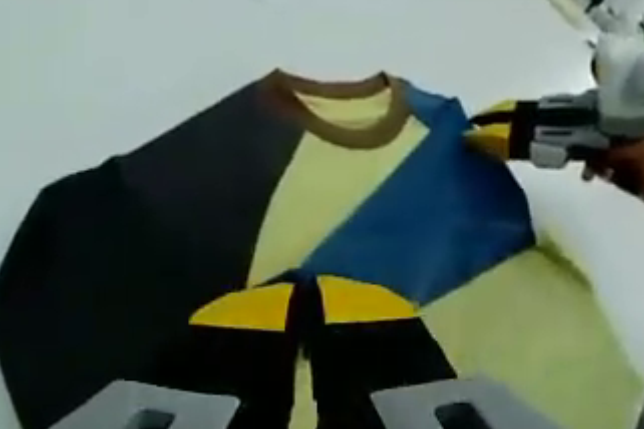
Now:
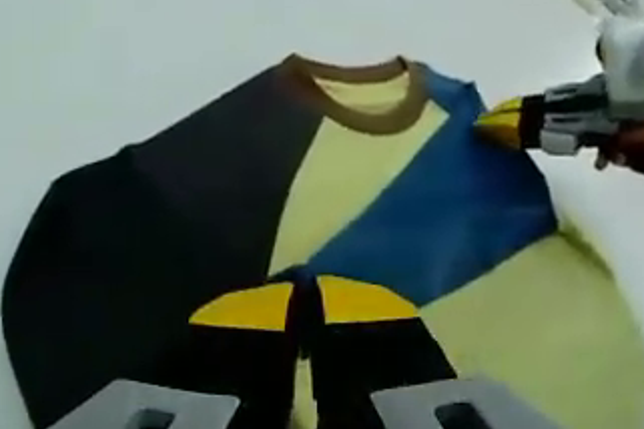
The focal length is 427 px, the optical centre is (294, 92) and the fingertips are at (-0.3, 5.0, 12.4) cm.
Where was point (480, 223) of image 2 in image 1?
[463, 234]
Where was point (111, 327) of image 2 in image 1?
[98, 333]
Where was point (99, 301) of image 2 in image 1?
[86, 308]
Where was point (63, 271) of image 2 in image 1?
[51, 278]
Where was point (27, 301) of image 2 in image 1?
[15, 308]
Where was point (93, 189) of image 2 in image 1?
[79, 199]
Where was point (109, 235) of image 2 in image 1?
[96, 243]
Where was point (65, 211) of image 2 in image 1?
[51, 220]
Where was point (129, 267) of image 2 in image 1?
[115, 275]
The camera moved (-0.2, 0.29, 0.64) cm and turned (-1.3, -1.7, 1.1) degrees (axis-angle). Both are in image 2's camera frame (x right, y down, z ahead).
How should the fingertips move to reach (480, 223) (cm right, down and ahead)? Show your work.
Same point in image 1: (463, 234)
Lens distortion: too large to triangulate
Depth: about 27.3 cm
Right of the camera: about 13.2 cm
Down from the camera: about 9.3 cm
From the fingertips = (right, down, depth) - fingertips = (13.2, 9.3, 27.3) - (-0.3, 5.0, 12.4) = (13.5, 4.3, 14.9) cm
Would the fingertips close on that exact spot? no
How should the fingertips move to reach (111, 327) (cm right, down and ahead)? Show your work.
Same point in image 1: (98, 333)
Lens distortion: too large to triangulate
Depth: about 14.1 cm
Right of the camera: about -7.4 cm
Down from the camera: about 9.5 cm
From the fingertips = (right, down, depth) - fingertips = (-7.4, 9.5, 14.1) - (-0.3, 5.0, 12.4) = (-7.1, 4.5, 1.7) cm
Would the fingertips close on that exact spot? no
